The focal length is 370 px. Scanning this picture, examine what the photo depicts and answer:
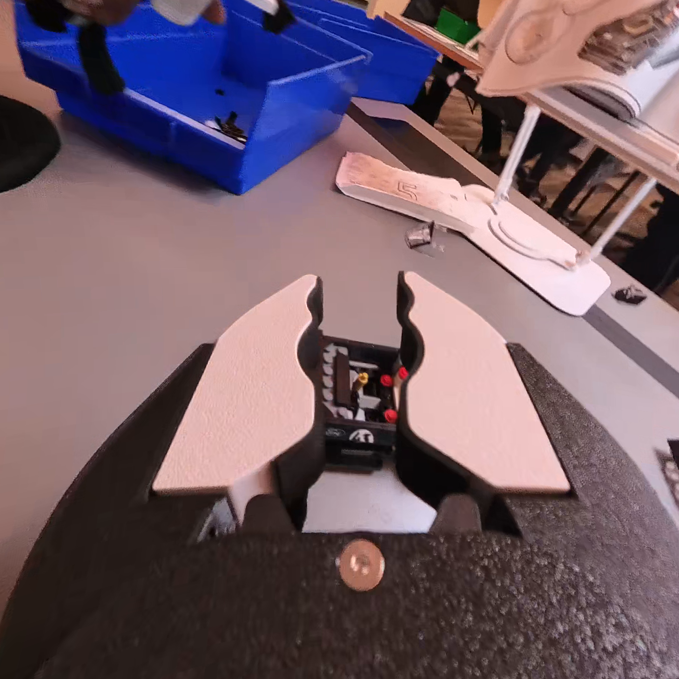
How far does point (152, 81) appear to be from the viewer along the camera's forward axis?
0.412m

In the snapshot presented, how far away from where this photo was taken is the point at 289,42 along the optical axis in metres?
0.461

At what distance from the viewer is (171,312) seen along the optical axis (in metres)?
0.237

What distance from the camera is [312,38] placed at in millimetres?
451

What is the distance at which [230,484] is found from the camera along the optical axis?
0.067 metres

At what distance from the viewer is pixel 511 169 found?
0.451m

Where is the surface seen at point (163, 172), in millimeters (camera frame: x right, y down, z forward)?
(-153, -149, 323)

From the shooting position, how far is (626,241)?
2.354 metres

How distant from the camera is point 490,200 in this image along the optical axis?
1.638 feet

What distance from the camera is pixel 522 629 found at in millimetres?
47

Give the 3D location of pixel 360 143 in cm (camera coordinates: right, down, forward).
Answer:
(3.2, -28.4, 50.4)

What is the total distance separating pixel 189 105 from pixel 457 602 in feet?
1.675

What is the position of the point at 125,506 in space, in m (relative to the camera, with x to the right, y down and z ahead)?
(-0.034, 0.026, 0.065)

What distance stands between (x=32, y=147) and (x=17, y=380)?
0.192m

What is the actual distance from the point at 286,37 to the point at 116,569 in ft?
1.941
